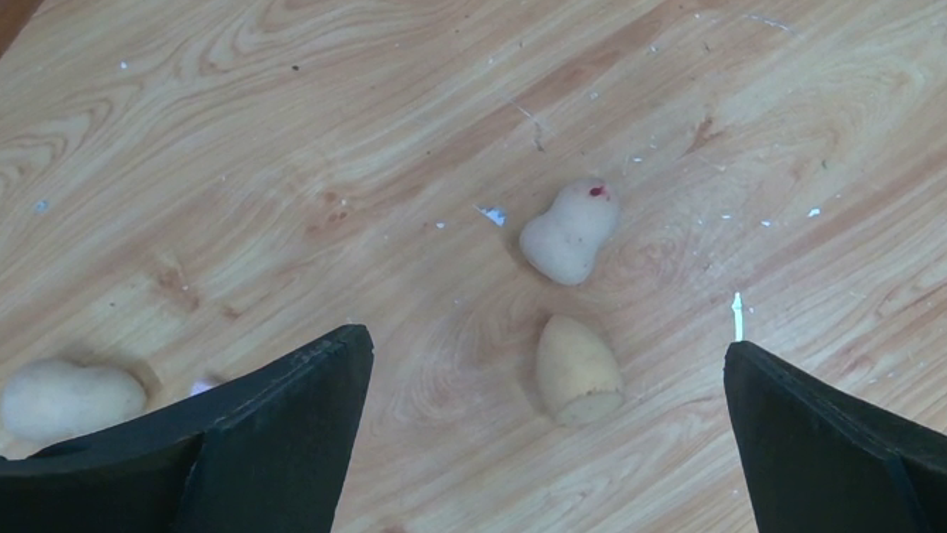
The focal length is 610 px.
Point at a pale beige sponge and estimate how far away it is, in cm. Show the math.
Position in the image: (566, 235)
Edges: (538, 269), (614, 193)
Apparent size = √((614 − 538)² + (269 − 193)²) = 107 px
Actual size ≈ 5.0 cm
Distance from the camera = focal length × actual size ÷ apparent size = 610 × 5.0 ÷ 107 = 28.5 cm
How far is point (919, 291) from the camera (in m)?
0.318
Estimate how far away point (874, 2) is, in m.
0.321
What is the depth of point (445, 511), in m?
0.311
